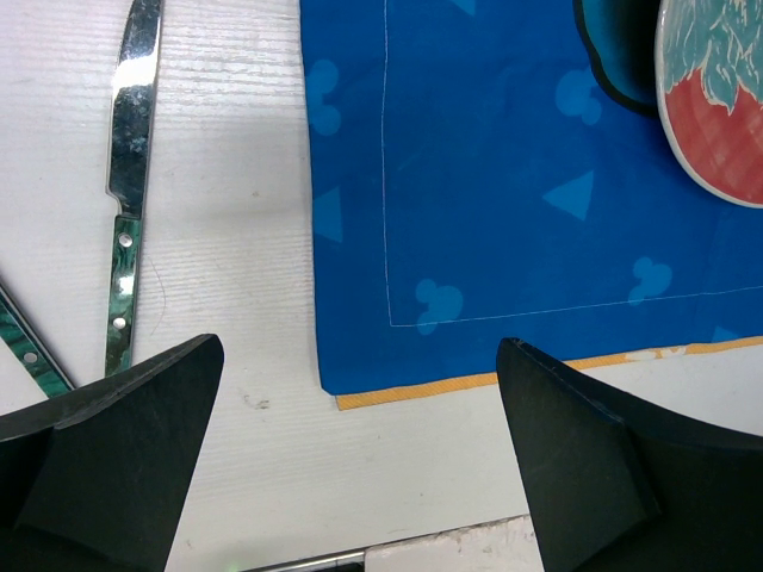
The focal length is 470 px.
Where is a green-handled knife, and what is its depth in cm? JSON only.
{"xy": [125, 192], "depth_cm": 22.9}
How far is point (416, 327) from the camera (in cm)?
29.4
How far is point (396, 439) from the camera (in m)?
0.32
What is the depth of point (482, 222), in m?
0.28
